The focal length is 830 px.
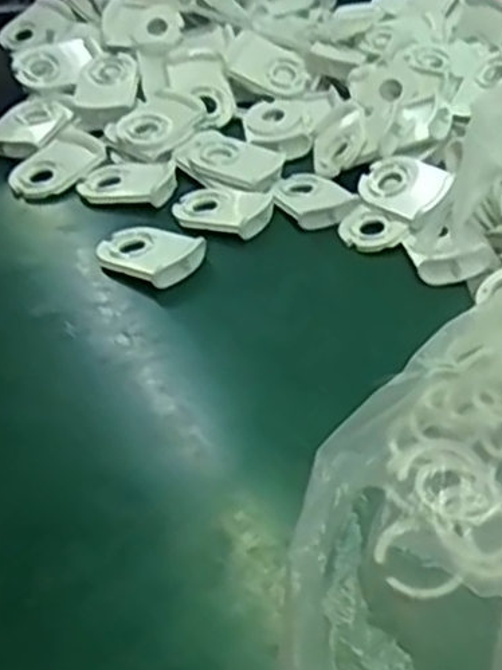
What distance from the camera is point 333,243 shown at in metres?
0.691

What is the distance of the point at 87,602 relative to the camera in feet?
1.432

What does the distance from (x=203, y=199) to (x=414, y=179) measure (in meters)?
0.181

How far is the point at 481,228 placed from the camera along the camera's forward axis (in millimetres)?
655

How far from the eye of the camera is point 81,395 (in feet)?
1.847

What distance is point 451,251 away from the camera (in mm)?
642

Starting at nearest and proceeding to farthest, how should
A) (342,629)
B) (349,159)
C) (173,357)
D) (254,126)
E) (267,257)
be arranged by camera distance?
1. (342,629)
2. (173,357)
3. (267,257)
4. (349,159)
5. (254,126)

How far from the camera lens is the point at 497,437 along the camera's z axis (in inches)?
19.59

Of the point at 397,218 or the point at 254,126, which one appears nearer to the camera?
the point at 397,218

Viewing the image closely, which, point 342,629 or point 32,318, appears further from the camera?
point 32,318

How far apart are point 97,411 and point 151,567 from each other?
0.441ft

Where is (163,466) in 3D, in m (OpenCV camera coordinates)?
(-0.052, 0.081, 0.507)

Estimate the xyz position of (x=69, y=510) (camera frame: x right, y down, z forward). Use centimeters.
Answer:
(-10.3, 10.2, 48.5)

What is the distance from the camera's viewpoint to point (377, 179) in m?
0.722

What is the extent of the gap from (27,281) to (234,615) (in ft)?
1.133

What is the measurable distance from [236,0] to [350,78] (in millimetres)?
254

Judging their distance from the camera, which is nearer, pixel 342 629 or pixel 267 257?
pixel 342 629

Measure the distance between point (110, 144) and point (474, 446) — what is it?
1.549ft

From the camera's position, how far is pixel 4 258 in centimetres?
69.8

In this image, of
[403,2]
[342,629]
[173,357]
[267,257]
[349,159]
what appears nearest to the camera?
[342,629]

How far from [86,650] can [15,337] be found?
10.54 inches

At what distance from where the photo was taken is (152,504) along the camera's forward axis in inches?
18.93

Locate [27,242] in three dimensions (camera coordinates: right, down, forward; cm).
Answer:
(-17.7, -7.1, 72.1)
